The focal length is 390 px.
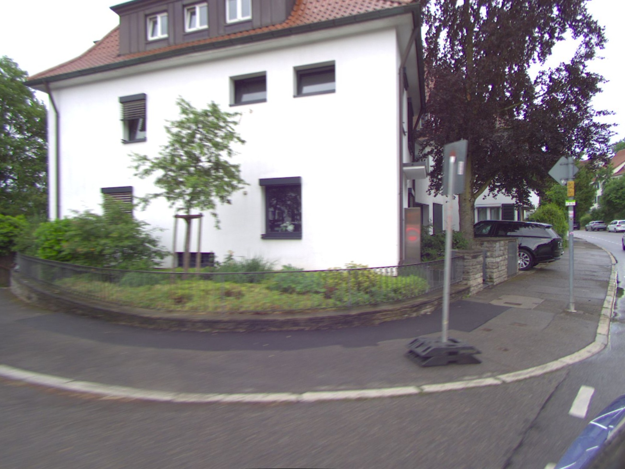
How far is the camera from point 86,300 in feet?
23.3

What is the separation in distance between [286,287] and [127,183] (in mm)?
7138

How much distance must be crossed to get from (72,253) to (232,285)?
219 inches

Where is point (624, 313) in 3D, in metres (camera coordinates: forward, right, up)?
(8.02, 6.12, -1.50)

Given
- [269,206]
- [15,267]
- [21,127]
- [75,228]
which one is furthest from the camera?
[21,127]

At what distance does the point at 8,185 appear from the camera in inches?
750

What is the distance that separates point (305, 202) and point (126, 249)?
4877 millimetres

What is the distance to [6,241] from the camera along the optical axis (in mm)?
14902

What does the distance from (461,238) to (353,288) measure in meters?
7.85

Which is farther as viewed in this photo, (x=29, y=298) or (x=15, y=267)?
(x=15, y=267)

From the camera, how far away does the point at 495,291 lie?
982 centimetres

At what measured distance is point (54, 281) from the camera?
859 centimetres

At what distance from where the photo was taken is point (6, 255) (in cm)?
1509

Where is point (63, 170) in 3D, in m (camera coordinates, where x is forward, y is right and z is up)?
(12.92, -8.62, 2.12)

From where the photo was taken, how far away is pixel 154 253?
32.9ft

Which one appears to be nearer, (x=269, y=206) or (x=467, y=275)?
(x=467, y=275)

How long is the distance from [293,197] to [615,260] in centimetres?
1594

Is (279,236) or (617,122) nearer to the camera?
(279,236)

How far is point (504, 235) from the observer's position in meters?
13.6

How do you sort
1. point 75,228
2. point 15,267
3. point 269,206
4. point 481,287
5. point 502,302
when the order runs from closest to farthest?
point 502,302
point 75,228
point 481,287
point 269,206
point 15,267

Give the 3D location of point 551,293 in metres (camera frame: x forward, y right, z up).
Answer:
(9.78, 5.80, -1.37)

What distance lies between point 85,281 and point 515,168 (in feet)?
46.4

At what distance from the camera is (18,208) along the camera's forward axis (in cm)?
1699
